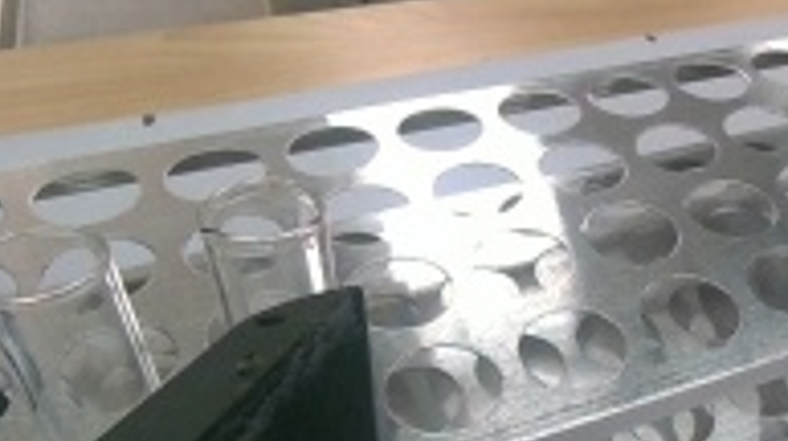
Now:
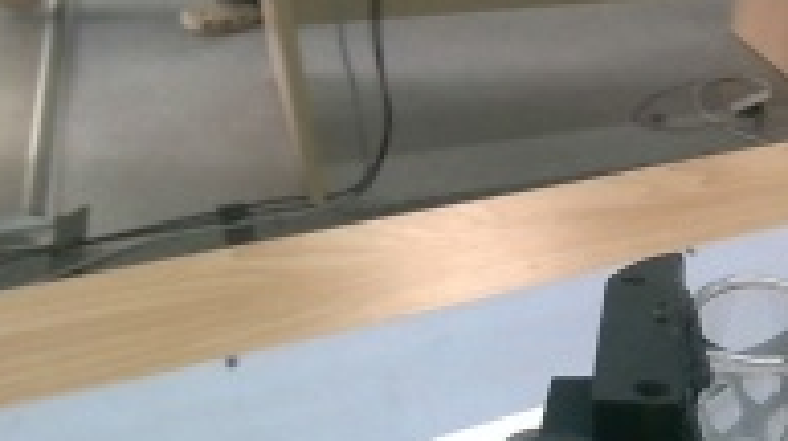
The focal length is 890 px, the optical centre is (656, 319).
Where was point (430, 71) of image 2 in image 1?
out of view
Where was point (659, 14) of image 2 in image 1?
out of view
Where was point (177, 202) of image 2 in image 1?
hidden
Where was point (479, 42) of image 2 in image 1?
out of view
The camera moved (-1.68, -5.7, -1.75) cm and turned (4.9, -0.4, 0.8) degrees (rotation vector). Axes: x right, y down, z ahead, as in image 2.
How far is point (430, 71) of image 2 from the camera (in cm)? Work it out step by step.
Match in image 1: out of view, so can't triangulate
Estimated depth ≈ 206.0 cm
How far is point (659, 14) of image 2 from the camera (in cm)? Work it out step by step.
Match in image 1: out of view, so can't triangulate
Estimated depth ≈ 245.6 cm
